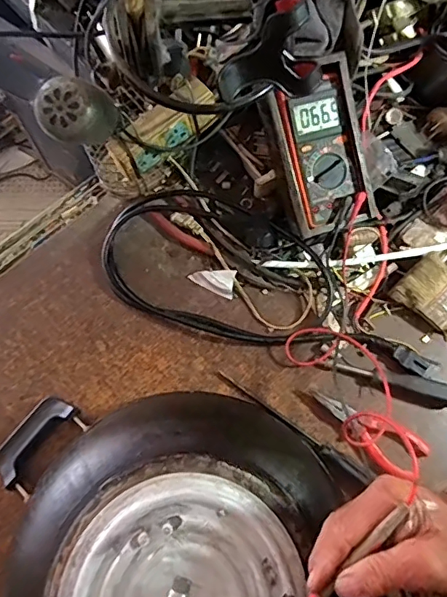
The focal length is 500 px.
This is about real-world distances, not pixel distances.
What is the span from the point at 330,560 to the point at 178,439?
0.166 metres

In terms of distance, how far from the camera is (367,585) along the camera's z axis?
1.132 feet

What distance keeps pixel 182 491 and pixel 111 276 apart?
297mm

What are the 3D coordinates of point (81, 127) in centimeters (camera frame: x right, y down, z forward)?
(-12.7, -15.3, 43.9)

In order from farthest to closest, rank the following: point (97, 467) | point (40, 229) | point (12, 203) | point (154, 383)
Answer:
point (12, 203) > point (40, 229) > point (154, 383) > point (97, 467)

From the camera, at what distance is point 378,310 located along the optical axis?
0.629 metres

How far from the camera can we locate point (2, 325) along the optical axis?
2.023 ft

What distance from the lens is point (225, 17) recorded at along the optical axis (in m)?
0.480

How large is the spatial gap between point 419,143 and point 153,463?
0.549 m

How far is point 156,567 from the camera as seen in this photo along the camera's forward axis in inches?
16.22

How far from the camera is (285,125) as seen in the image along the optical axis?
0.582m

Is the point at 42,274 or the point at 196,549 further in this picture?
the point at 42,274

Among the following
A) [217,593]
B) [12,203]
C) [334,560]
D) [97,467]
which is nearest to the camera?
[334,560]

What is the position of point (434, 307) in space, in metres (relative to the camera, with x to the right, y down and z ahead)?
(0.256, 0.011, 0.604)

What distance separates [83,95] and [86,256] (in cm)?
25.4

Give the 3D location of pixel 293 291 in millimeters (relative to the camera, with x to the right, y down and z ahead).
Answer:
(88, -10, 630)

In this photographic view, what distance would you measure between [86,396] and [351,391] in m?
0.314

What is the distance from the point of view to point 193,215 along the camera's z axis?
0.645 m

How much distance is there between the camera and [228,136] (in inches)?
25.46

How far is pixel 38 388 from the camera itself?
595 mm

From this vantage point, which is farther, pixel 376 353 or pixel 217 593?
pixel 376 353

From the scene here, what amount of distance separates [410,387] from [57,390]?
0.413 m

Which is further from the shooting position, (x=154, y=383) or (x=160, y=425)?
(x=154, y=383)
